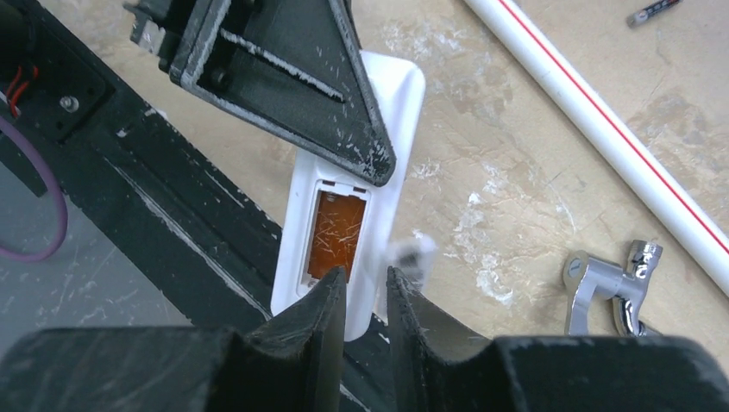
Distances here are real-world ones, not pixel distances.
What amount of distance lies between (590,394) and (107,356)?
41 mm

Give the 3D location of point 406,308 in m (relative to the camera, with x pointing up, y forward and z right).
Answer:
(-0.027, 0.097, 0.011)

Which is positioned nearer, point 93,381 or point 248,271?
point 93,381

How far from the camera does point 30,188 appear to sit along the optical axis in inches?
13.11

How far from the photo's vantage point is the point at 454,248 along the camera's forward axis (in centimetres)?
30.1

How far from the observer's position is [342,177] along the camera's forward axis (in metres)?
0.156

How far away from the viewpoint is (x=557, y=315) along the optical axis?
29.1 cm

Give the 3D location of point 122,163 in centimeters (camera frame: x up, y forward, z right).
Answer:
(3.7, 32.9, -21.2)

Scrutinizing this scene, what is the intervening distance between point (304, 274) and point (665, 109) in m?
0.316

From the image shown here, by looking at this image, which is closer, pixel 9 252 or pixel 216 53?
pixel 216 53

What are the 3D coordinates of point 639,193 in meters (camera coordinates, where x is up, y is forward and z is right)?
(0.010, 0.279, 0.210)

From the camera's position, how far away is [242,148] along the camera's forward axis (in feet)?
1.050

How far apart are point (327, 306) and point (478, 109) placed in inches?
10.06

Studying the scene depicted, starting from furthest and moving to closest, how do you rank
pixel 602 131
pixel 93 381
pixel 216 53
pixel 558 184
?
pixel 558 184
pixel 602 131
pixel 216 53
pixel 93 381

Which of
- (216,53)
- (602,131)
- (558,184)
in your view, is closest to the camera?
(216,53)

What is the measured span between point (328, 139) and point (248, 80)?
1.41 inches

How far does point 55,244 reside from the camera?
11.90 inches

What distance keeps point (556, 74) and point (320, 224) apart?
0.227m

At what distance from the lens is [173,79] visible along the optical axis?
13.0 centimetres

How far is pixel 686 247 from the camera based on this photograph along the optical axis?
27.4 cm

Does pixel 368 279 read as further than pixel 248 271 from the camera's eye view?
No

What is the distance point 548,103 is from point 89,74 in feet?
1.297

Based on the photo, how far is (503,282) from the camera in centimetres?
29.6
